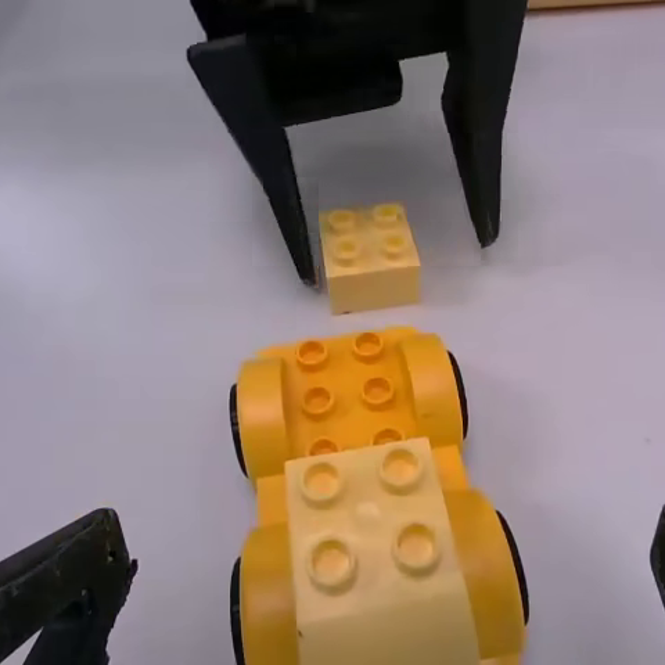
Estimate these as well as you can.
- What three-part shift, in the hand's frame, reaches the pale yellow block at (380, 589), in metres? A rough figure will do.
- Travel 0.00 m to the left, 0.01 m down and 0.00 m back.
